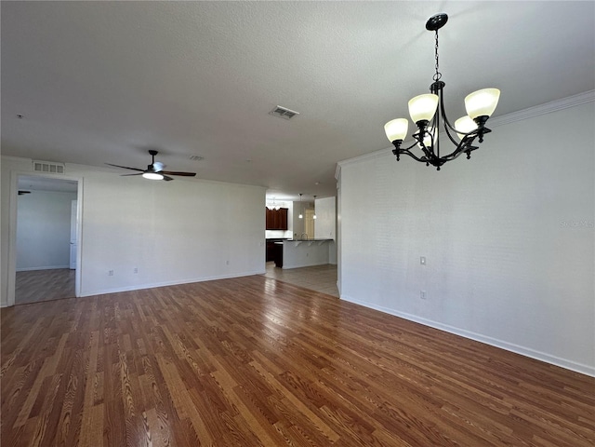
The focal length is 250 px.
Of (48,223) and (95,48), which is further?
(48,223)

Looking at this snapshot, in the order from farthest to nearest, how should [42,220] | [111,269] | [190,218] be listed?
[42,220] → [190,218] → [111,269]

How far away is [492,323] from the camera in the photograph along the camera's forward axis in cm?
299

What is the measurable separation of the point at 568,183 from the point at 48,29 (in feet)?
15.1

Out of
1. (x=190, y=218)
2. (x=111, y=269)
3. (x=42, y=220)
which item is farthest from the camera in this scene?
(x=42, y=220)

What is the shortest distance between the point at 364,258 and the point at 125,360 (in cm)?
371

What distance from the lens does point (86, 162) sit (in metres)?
4.89

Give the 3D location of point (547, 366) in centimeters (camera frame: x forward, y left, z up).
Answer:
(254, -258, -148)

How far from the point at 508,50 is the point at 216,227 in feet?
21.5

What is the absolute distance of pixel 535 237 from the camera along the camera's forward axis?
2711 millimetres

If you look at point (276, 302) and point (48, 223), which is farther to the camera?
point (48, 223)

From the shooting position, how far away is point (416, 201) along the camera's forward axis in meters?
3.77

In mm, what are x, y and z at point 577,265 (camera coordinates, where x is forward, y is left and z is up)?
(2479, -2835, -428)

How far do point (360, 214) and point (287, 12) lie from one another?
354cm

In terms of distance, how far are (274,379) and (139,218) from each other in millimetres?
5184

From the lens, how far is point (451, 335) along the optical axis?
324 centimetres

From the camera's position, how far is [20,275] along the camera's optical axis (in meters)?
7.17

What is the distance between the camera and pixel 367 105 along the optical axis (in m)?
2.63

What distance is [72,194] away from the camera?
855 cm

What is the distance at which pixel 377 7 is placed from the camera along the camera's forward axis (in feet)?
4.86

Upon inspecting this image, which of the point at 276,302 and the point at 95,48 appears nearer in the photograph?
the point at 95,48

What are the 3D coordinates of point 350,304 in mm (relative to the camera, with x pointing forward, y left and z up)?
(4621, -1008, -1516)

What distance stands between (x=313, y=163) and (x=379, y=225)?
1820 millimetres
